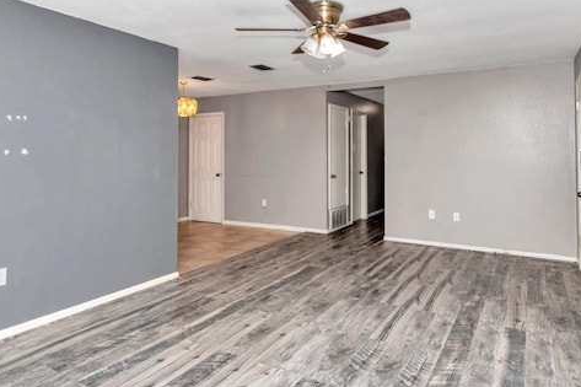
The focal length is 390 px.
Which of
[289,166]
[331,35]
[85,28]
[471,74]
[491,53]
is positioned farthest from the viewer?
[289,166]

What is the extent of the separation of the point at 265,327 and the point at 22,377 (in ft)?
4.80

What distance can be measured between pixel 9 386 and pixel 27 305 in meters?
0.87

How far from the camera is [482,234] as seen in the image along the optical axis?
4.96 m

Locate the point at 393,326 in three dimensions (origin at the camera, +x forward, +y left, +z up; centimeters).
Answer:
(286, -76, -97)

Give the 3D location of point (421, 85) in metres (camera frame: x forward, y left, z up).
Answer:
(5.25, -1.83, 1.50)

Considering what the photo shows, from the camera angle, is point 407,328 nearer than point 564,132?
Yes

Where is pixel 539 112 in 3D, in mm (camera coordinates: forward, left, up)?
(4491, -3006, 977)

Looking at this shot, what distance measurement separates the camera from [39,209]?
305 cm

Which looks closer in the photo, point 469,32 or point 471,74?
point 469,32

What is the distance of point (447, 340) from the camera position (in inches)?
103

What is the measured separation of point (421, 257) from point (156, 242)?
3.07m

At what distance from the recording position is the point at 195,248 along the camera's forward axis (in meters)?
5.43

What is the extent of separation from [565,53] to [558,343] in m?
3.18

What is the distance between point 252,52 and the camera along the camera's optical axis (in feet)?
13.7

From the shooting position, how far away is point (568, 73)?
4307mm

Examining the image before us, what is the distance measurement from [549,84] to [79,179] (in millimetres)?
5078

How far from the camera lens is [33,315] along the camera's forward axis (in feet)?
9.95

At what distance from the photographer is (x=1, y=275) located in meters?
2.86

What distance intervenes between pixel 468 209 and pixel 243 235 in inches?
132

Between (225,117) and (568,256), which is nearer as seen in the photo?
(568,256)

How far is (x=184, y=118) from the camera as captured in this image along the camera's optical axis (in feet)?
24.9

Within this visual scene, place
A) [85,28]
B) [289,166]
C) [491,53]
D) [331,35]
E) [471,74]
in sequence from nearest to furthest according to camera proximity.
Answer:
[331,35], [85,28], [491,53], [471,74], [289,166]
